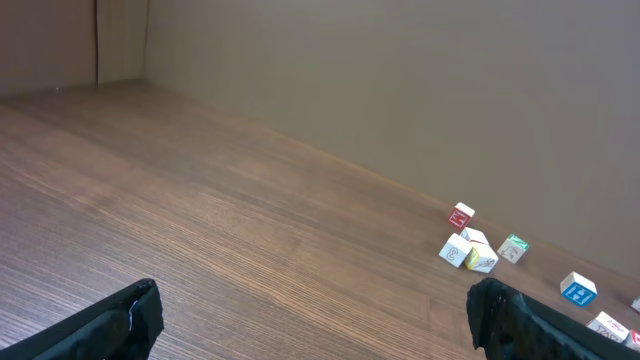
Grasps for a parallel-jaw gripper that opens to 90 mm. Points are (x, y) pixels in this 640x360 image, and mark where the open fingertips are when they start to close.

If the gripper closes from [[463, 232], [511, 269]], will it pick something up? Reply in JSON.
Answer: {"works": false, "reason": "slips"}

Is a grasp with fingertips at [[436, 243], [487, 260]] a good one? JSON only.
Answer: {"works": true}

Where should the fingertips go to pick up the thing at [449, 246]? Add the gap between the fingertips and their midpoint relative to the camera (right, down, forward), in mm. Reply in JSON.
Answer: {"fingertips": [[434, 236], [471, 276]], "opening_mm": 79, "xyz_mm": [185, 105, 458]}

